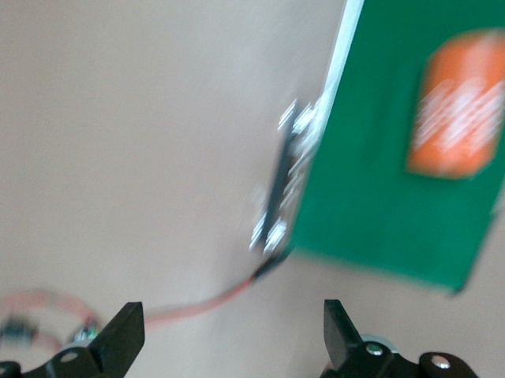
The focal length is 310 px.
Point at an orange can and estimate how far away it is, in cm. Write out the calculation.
Location: (456, 114)
Edges: (448, 176), (475, 33)
Span in the image = sqrt((475 - 448)^2 + (176 - 33)^2) = 146 px
True span: about 10.1 cm
Distance from the camera = focal length * true span / span in the image = 310 * 10.1 / 146 = 21.4 cm
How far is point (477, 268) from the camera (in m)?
0.314
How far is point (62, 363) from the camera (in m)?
0.100
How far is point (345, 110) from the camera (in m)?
0.229
